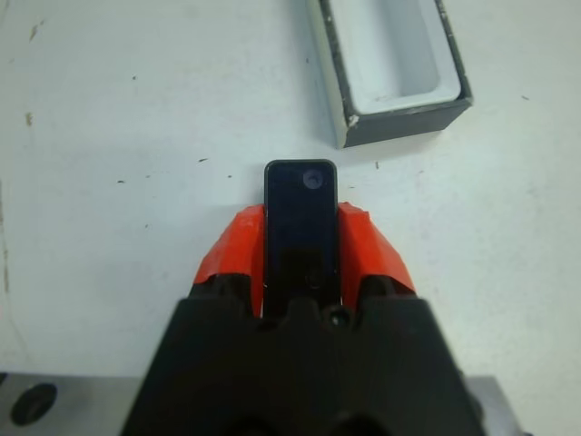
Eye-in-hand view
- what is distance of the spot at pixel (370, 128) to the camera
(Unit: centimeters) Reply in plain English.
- The estimated depth of the spot at pixel (370, 128) from the camera is 10.5 centimeters.
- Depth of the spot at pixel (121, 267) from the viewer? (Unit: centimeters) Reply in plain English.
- Seen from the camera, the spot at pixel (121, 267) lies at a depth of 11.0 centimeters.
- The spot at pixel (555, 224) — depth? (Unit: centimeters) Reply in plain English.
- From the lens, the spot at pixel (555, 224) is about 11.4 centimeters away.
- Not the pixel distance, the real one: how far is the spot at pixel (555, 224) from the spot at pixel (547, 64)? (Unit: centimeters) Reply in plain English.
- The vector from the spot at pixel (555, 224) to the spot at pixel (547, 64) has a length of 7.7 centimeters.
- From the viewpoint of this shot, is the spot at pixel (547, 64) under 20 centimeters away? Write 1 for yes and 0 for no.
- 1
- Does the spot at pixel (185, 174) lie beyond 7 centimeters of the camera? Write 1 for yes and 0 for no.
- 1
